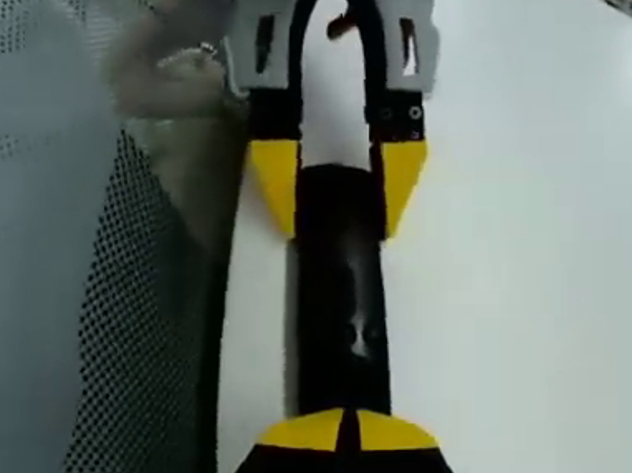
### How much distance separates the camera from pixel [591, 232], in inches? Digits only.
7.0

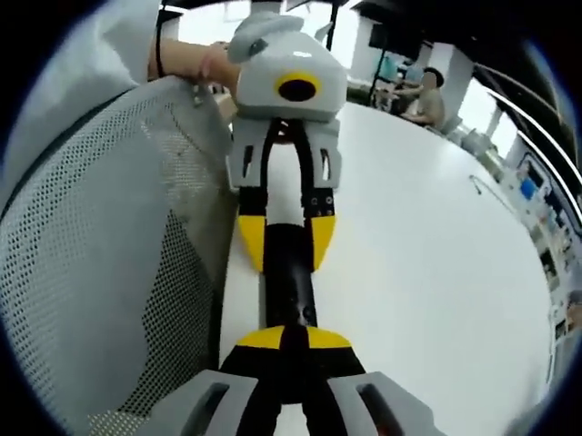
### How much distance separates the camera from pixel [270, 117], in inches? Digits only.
5.1

